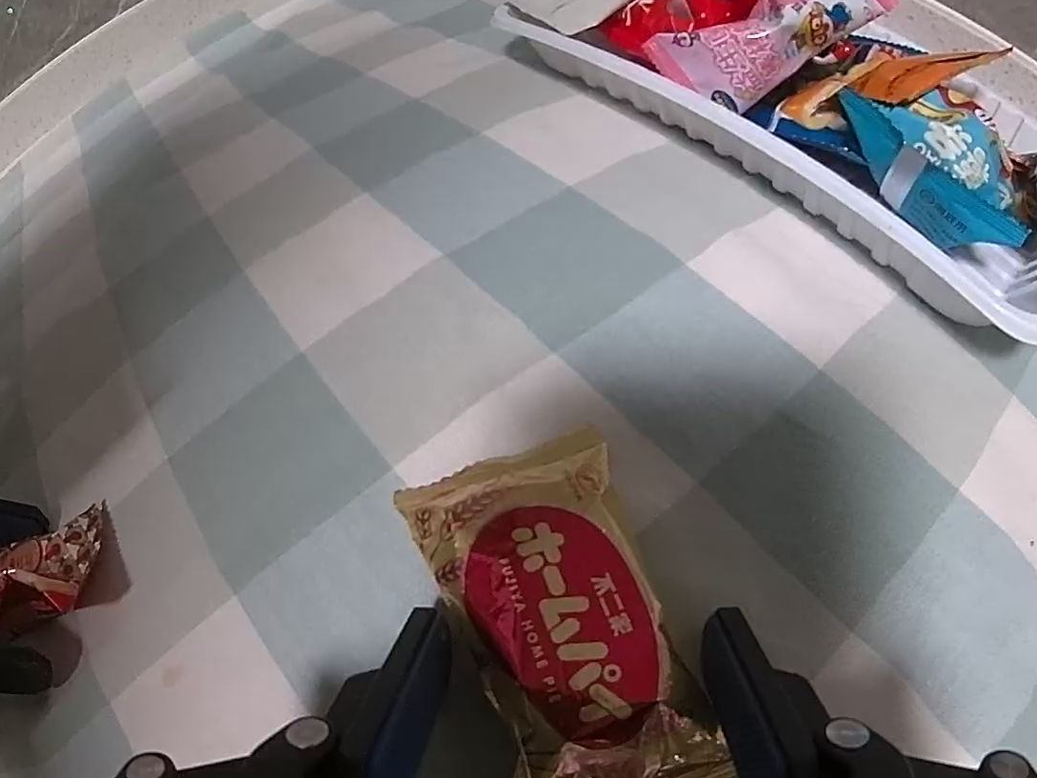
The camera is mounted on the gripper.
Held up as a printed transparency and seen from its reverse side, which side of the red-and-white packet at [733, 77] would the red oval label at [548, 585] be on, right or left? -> right
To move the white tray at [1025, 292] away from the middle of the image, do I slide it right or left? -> right
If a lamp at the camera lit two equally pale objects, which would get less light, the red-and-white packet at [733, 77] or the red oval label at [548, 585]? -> the red-and-white packet
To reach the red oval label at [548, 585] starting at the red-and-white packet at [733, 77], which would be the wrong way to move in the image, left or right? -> right
